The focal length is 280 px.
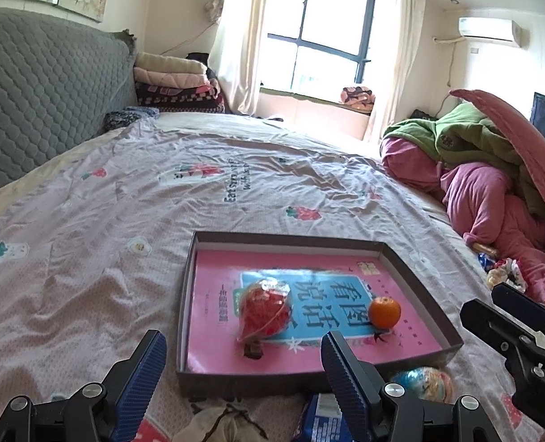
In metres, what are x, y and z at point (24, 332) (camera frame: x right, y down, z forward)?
(-0.253, 0.103, 0.179)

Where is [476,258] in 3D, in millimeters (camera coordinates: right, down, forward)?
(525, 71, 560)

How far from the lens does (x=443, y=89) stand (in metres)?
2.767

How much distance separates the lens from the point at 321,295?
1.083ft

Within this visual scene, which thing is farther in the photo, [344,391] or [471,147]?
[471,147]

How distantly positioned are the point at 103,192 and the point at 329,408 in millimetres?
517

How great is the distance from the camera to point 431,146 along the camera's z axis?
3.041 ft

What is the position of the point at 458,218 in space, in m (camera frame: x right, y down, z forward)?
(0.554, -0.031, 0.686)

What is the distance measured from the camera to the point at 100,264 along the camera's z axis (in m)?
0.292

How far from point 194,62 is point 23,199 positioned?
5.415ft

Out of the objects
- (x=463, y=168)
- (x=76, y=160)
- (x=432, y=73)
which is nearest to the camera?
(x=76, y=160)

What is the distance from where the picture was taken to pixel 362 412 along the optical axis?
64mm

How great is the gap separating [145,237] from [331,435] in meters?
0.338

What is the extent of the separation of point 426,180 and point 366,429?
1044 mm

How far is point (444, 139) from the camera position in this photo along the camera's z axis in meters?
0.841

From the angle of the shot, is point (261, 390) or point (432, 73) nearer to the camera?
point (261, 390)

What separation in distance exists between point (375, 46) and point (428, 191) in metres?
3.105

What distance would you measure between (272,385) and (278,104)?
2.942 metres

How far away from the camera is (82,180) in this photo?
50.1cm

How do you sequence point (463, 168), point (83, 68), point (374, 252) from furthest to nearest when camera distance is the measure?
point (83, 68) → point (463, 168) → point (374, 252)

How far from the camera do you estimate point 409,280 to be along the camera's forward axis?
0.361 m

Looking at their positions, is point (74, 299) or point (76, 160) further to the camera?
point (76, 160)

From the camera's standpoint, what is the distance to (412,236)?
56.3 cm
